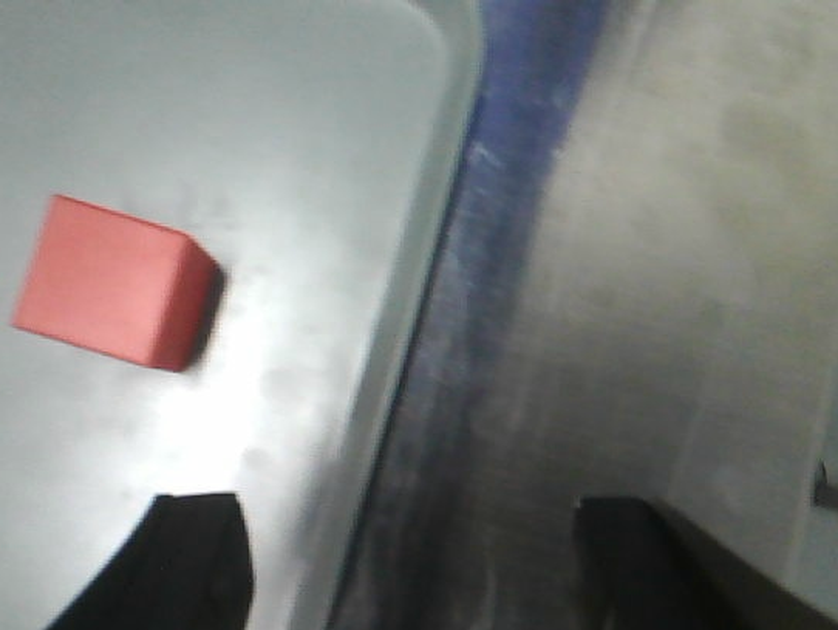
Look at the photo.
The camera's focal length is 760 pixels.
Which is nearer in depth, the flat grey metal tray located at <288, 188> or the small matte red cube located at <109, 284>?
small matte red cube
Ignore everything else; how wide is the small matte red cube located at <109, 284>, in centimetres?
3.5
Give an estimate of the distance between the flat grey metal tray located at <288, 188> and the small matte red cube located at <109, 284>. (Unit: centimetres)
7.0
